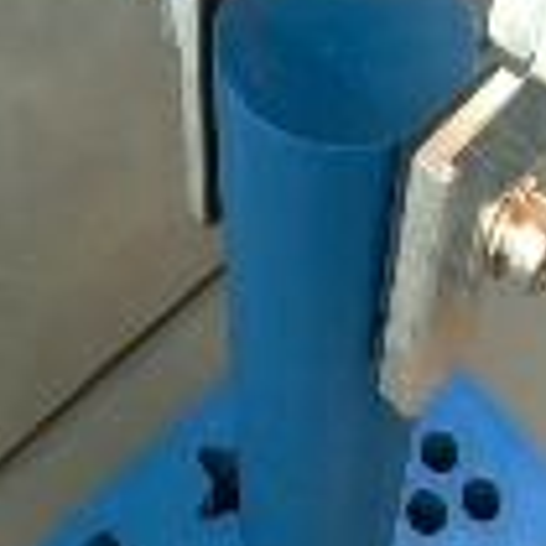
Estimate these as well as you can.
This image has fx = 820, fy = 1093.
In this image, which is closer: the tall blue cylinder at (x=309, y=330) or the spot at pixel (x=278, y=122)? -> Of the spot at pixel (x=278, y=122) and the tall blue cylinder at (x=309, y=330), the one nearer the lens is the spot at pixel (x=278, y=122).
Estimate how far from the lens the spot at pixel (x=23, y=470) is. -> The spot at pixel (x=23, y=470) appears at a camera distance of 43.8 cm.
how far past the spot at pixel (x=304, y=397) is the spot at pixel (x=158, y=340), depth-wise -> The depth gap between the spot at pixel (x=304, y=397) and the farther spot at pixel (x=158, y=340) is 32.9 cm.
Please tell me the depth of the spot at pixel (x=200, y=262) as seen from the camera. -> The depth of the spot at pixel (x=200, y=262) is 49.7 cm.
